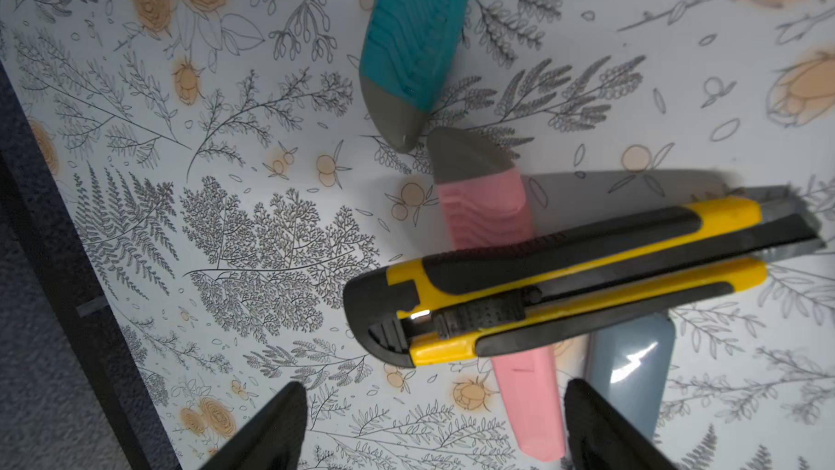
Question: In this image, is the pink cutter @ column 486, row 211 less than 10 cm from the tips of the fingers? Return a boolean.
Answer: True

Question: how do i move the hand so it points straight at the teal cutter @ column 415, row 26, left/right and up/down
Answer in cm. A rough figure will do.
Answer: left: 1, up: 10

Question: How far is the fingertip position from the grey-blue cutter @ column 631, row 364? Answer in cm. A rough figure will do.
Answer: 9

Question: How far forward must the end effector still travel before its fingertips come level with the teal cutter @ column 415, row 26? Answer in cm. A rough figure will do.
Answer: 7

